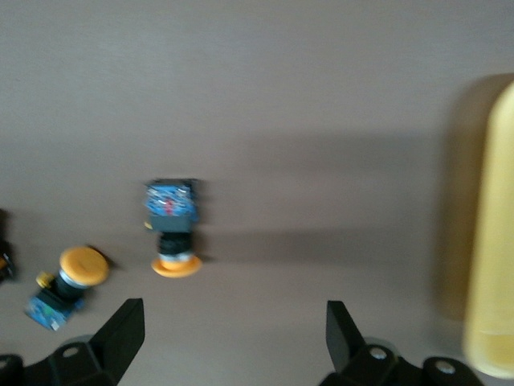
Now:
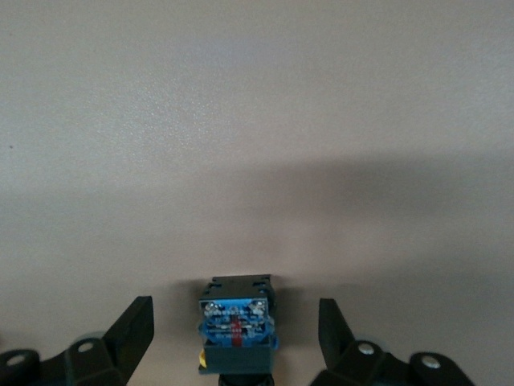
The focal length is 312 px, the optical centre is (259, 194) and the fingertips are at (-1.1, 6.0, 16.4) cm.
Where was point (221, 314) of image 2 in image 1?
[159, 196]
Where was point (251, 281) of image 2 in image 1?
[181, 180]
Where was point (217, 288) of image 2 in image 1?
[159, 182]
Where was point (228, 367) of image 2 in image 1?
[164, 227]
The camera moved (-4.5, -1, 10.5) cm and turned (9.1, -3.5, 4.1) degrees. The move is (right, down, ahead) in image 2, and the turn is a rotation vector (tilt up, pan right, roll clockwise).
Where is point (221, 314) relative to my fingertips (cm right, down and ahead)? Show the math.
Match in image 1: (159, 196)
Lens distortion: small
Corrected for the turn = (159, 196) rotated by (-9.1, 3.5, -4.1) degrees = (180, 252)
Shift in y = 252 - 314 = -62 px
Pixels from centre = 252 - 194 = 58 px
Depth = (focal length × move down - pixels from centre × move ahead) / shift = (312 × (-1) - 58 × 10.5) / (-62) = (-312 - 609) / (-62) = -921 / (-62) = 14.9 cm
Right of the camera = (x - centre x) × depth / focal length = (221 - 259) × 14.9 / 312 = -1.8 cm
Down from the camera = (y - centre y) × depth / focal length = (314 - 194) × 14.9 / 312 = 5.7 cm
Offset = (right, down, depth) - fingertips = (-1.8, 5.7, 14.9) - (-1.1, 6.0, 16.4) = (-0.7, -0.3, -1.5) cm
Between the fingers? yes
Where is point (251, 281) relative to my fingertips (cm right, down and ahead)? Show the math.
Match in image 1: (181, 180)
Lens distortion: small
Corrected for the turn = (181, 180) rotated by (-9.1, 3.5, -4.1) degrees = (202, 234)
Shift in x = 202 - 251 = -49 px
Pixels from centre = 202 - 259 = -57 px
Depth = (focal length × move right - pixels from centre × move ahead) / shift = (312 × (-4.5) - (-57) × 10.5) / (-49) = (-1404 - (-598.5)) / (-49) = -805.5 / (-49) = 16.4 cm
Right of the camera = (x - centre x) × depth / focal length = (251 - 259) × 16.4 / 312 = -0.4 cm
Down from the camera = (y - centre y) × depth / focal length = (281 - 194) × 16.4 / 312 = 4.6 cm
Offset = (right, down, depth) - fingertips = (-0.4, 4.6, 16.4) - (-1.1, 6.0, 16.4) = (0.7, -1.4, 0.0) cm
Between the fingers? maybe
